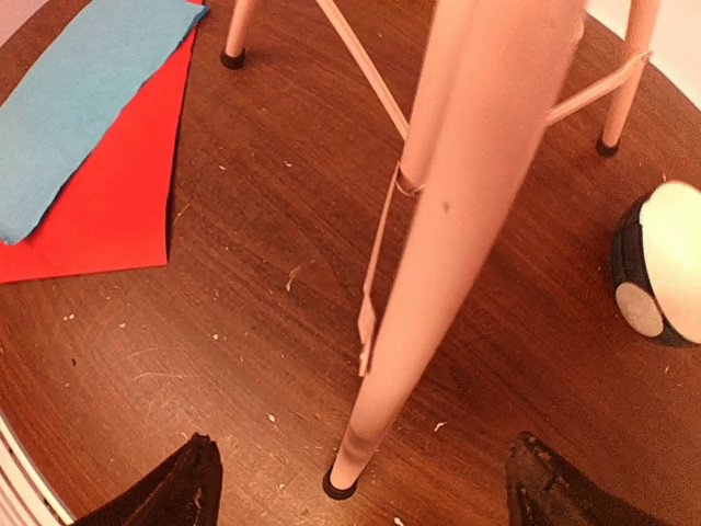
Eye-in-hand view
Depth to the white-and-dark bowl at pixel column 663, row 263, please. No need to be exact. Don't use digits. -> seventeen centimetres
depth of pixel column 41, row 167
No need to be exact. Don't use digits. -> twenty-five centimetres
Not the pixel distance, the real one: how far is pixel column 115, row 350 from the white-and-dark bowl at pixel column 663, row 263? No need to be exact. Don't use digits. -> thirty-six centimetres
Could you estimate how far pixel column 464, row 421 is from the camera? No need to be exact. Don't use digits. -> twenty-one centimetres
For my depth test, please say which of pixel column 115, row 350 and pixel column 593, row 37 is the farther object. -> pixel column 593, row 37
